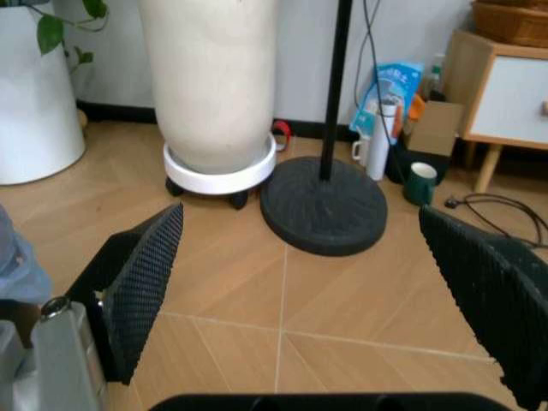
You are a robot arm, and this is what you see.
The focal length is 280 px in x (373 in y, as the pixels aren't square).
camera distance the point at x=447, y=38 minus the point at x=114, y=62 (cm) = -18
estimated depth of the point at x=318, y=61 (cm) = 119
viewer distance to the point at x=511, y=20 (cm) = 83
